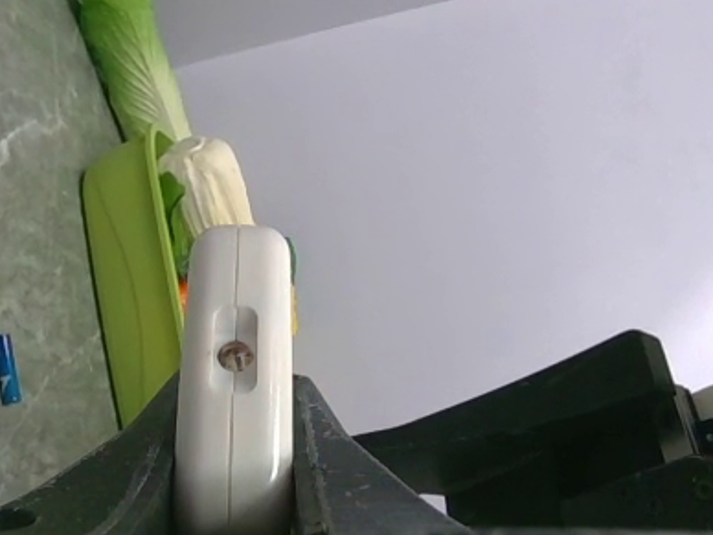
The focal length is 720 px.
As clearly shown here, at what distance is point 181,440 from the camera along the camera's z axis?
9.8 cm

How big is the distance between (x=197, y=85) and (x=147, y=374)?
497 mm

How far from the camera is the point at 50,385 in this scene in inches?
19.14

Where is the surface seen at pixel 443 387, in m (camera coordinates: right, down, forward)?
(0.101, 0.141, 0.854)

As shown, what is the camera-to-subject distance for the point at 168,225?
611mm

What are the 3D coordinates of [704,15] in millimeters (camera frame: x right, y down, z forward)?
(426, -309, 948)

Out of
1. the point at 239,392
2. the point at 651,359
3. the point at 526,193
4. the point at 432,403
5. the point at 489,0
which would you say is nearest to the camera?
the point at 239,392

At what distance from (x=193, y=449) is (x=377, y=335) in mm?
779

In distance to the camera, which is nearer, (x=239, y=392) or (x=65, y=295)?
(x=239, y=392)

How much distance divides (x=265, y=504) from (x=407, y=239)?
80.7 centimetres

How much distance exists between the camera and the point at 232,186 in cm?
63.8

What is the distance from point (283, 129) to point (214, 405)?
0.865 metres

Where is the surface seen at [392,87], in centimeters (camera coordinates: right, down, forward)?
(4.4, -23.1, 94.8)

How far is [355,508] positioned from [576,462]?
16.6cm

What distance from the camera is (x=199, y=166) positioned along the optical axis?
0.615 meters

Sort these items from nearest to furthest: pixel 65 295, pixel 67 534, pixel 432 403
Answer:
pixel 67 534
pixel 65 295
pixel 432 403

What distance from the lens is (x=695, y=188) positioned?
35.48 inches

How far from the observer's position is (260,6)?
0.895 metres

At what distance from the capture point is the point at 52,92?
62.6 centimetres

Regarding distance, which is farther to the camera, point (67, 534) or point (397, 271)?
point (397, 271)

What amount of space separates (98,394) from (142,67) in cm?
37.7

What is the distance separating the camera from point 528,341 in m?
0.864

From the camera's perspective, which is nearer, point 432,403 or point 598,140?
point 432,403
